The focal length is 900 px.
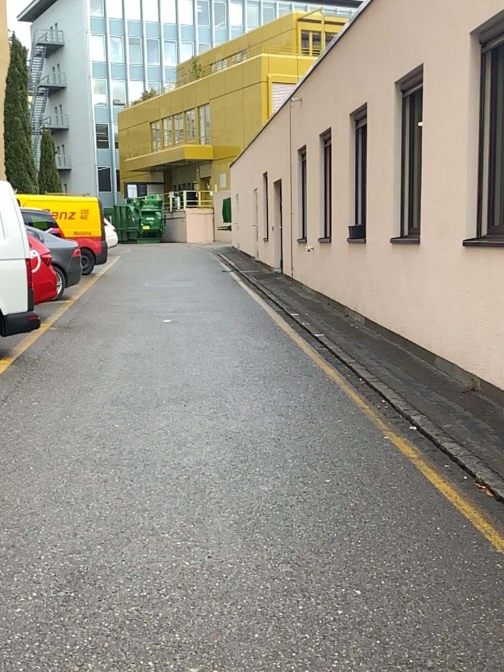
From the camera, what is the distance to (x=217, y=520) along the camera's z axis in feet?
14.5

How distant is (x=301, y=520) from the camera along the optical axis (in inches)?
174

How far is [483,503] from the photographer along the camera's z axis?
481 centimetres

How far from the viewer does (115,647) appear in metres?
3.17

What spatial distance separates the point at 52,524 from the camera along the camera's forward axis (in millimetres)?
4331

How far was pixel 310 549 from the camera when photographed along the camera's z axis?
407 cm

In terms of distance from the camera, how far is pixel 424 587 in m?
3.73

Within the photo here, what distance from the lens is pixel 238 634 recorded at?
3277mm

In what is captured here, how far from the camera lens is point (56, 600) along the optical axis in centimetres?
352
